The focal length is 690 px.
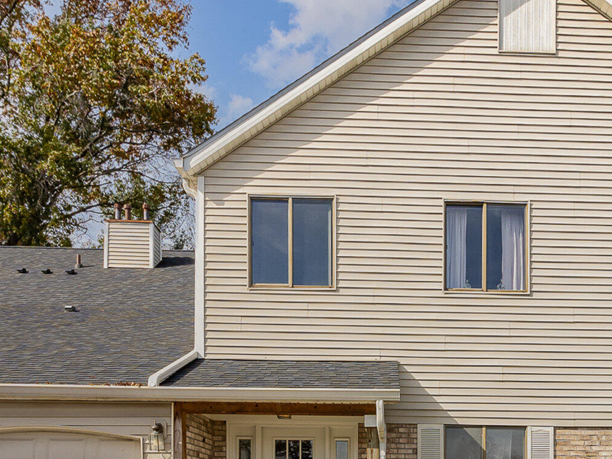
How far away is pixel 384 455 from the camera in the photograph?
9233 millimetres

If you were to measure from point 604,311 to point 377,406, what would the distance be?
3700mm

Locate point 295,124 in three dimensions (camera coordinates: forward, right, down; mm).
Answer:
(10534, -120, -1531)

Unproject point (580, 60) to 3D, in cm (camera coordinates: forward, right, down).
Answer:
(1024, 415, -256)

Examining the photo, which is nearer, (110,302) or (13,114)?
(110,302)

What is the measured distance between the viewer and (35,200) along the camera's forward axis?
24.1 meters

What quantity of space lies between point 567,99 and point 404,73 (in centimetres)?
248

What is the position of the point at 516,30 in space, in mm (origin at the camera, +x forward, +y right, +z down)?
(10446, 3203, -3013)

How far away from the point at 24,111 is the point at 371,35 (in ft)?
55.3

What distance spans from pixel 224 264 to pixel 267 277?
0.64 m

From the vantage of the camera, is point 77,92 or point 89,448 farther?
point 77,92

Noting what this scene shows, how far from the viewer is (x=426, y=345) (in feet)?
32.3

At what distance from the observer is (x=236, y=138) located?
10.4m

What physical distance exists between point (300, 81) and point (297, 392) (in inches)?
178

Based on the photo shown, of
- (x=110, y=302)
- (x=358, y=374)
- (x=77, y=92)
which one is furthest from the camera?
(x=77, y=92)

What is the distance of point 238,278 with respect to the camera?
10303 millimetres

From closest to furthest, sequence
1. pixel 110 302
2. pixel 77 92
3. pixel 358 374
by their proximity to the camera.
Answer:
pixel 358 374 → pixel 110 302 → pixel 77 92

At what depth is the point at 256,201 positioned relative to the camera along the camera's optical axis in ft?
34.4

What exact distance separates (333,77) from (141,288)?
540 cm

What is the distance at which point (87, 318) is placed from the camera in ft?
38.7

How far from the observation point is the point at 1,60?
25258mm

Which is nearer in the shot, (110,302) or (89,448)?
(89,448)

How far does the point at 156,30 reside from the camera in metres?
24.8
